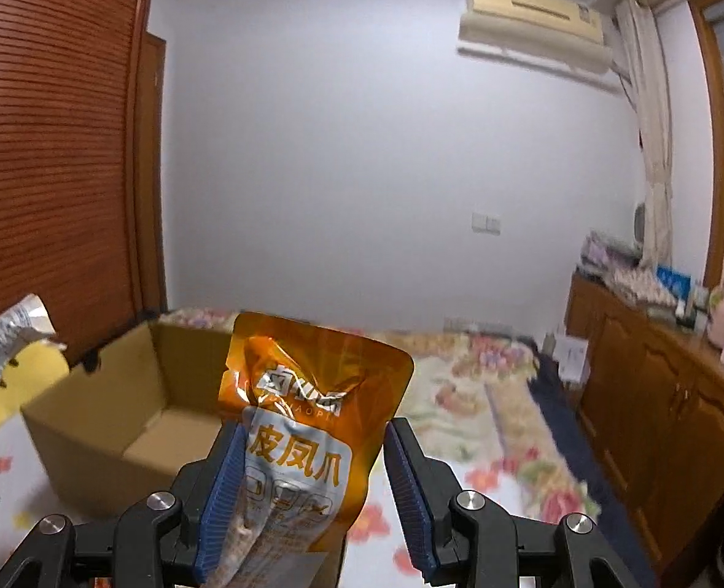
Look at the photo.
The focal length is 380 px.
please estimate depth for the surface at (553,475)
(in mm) 724
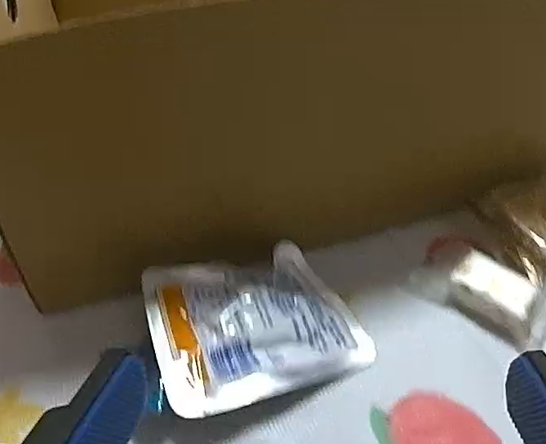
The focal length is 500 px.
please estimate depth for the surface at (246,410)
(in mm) 177
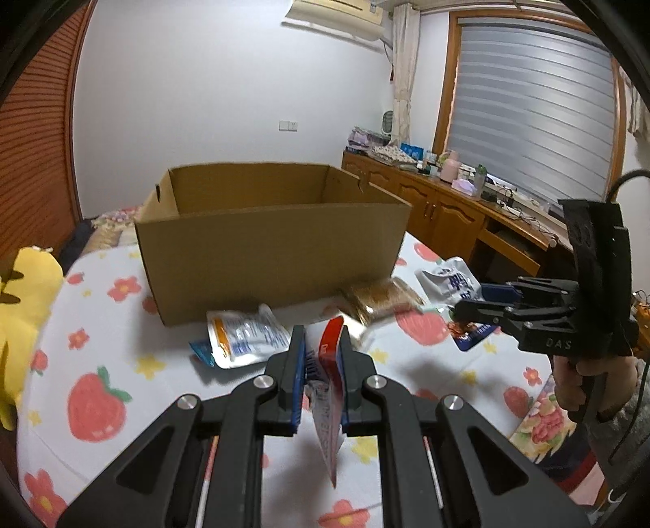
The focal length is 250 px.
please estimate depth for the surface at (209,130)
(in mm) 1619
